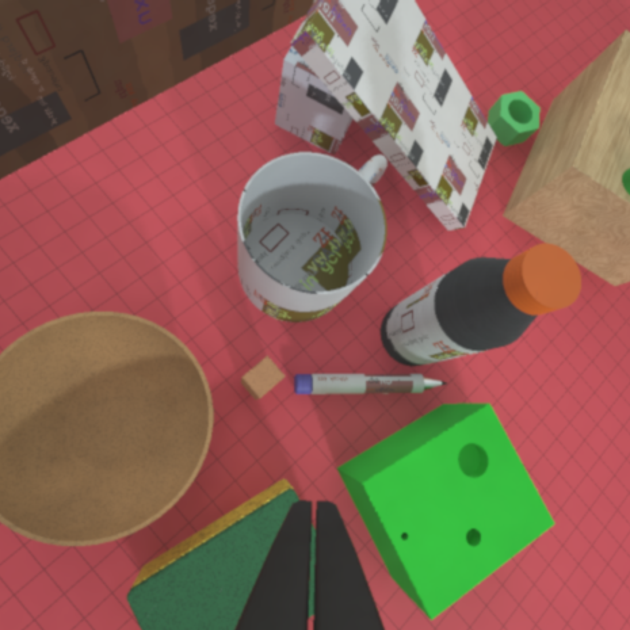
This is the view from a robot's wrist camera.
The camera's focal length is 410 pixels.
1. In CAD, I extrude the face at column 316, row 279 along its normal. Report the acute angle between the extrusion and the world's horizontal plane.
Approx. 90°
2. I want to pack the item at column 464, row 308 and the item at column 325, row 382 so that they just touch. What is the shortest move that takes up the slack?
Approx. 0.6 centimetres
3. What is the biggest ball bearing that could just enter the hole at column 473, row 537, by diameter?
Approx. 1.0 centimetres
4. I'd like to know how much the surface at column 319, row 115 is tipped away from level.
Approx. 90°
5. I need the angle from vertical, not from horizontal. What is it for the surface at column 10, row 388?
Approx. 24°
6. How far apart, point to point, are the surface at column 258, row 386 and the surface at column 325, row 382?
Approx. 6.3 centimetres
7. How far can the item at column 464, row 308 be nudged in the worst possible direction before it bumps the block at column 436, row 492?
Approx. 3.4 centimetres
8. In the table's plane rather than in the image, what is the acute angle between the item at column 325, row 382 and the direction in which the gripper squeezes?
Approx. 3°
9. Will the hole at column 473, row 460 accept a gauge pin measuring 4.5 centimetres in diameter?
No
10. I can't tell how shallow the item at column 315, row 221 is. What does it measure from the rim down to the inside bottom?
Approx. 7.5 centimetres
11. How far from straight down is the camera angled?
Approx. 17°
